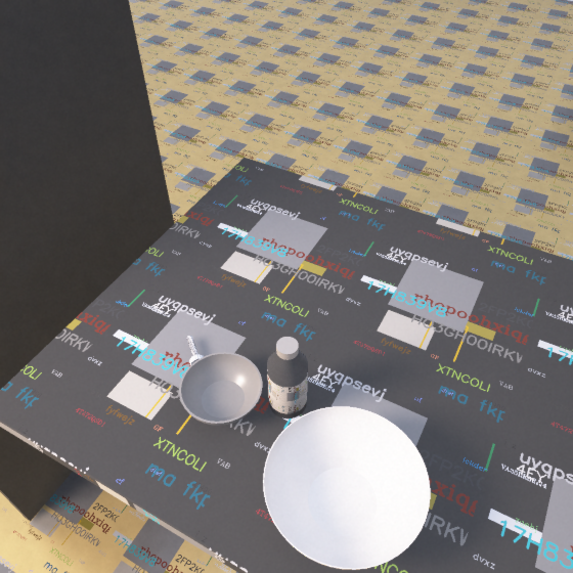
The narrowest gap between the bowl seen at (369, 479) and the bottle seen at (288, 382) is 1.4 inches.
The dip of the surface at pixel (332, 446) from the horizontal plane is 41°.
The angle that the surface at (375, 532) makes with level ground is 38°.
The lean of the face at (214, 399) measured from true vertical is 90°.
